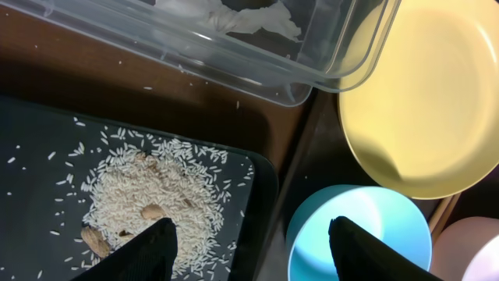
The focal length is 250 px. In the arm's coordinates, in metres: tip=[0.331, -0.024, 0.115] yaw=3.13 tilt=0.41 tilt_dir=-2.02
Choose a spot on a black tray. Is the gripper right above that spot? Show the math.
Black tray: pixel (30, 249)
Spot straight below the gripper: (224, 168)
Error right in the picture ≈ -0.151 m
Error up in the picture ≈ -0.061 m
Picture right, in the arm's axes = (cos(yaw), sin(yaw)) = (cos(3.13), sin(3.13)) = (-1.000, 0.012)
Picture up, in the arm's axes = (-sin(yaw), cos(yaw)) = (-0.012, -1.000)
Move = error right · picture right + error up · picture up = -0.151 · (-1.000, 0.012) + (-0.061) · (-0.012, -1.000) = (0.152, 0.059) m
New position = tip + move = (0.331, -0.024) + (0.152, 0.059) = (0.483, 0.035) m
Length of the move = √(0.152² + 0.059²) = 0.163 m
Lined up (within 0.02 m)? 0.163 ≥ 0.02, so no
